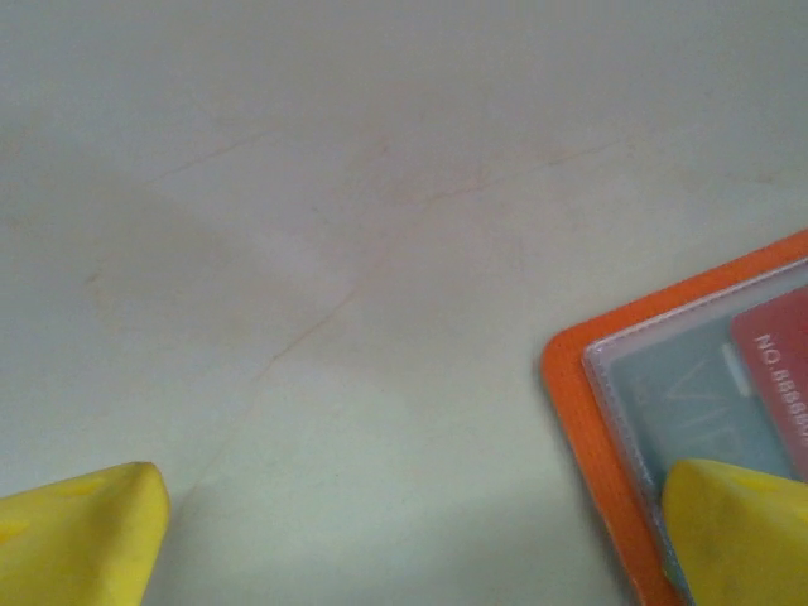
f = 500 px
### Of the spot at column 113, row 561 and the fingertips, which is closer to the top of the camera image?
The fingertips are nearer the top of the camera image than the spot at column 113, row 561.

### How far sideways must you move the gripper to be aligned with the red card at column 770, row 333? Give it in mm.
73 mm right to line up with the red card at column 770, row 333.

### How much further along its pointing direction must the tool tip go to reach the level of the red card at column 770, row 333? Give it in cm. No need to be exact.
About 2 cm.

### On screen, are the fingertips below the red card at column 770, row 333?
Yes.

